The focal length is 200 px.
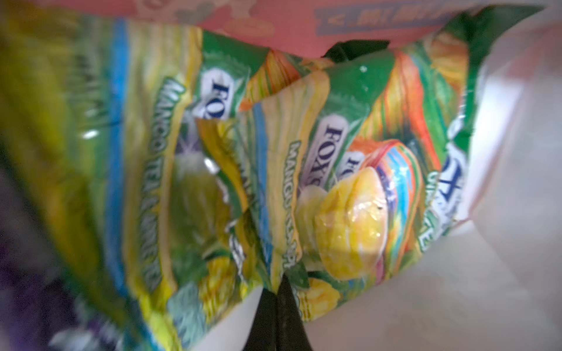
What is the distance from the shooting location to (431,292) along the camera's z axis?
5.11 inches

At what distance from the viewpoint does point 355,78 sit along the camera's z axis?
0.07 m

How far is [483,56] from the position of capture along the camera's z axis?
0.260 ft

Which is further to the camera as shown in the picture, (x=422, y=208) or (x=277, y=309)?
(x=422, y=208)

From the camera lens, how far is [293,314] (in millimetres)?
70

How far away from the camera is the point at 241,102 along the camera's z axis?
0.07 m

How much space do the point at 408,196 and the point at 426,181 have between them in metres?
0.01

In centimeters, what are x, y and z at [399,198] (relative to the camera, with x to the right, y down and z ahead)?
(5.3, 1.0, 8.4)

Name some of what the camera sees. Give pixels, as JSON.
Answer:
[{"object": "purple packet", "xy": [18, 288]}]

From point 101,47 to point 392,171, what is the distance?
10.1 cm

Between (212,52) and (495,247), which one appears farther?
(495,247)

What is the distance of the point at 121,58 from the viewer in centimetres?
5.2

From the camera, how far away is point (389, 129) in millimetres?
77

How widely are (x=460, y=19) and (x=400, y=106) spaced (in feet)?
0.15

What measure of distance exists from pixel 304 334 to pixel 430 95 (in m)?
0.09

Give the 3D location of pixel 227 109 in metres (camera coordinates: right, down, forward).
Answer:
(-0.017, -0.021, 0.067)

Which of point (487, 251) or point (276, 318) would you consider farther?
point (487, 251)

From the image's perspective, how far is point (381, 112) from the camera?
74 mm
